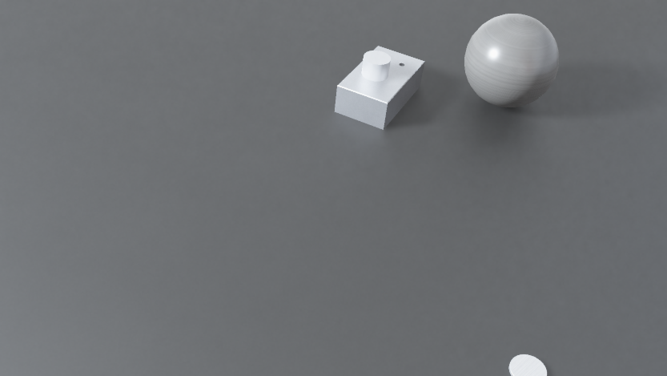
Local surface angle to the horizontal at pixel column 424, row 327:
0 deg
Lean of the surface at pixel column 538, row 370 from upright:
90 deg
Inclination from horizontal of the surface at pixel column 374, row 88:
0 deg
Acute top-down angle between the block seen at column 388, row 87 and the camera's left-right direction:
63 deg
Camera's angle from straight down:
50 deg
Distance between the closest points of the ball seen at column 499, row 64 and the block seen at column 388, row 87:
3 cm
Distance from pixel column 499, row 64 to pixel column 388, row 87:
8 cm
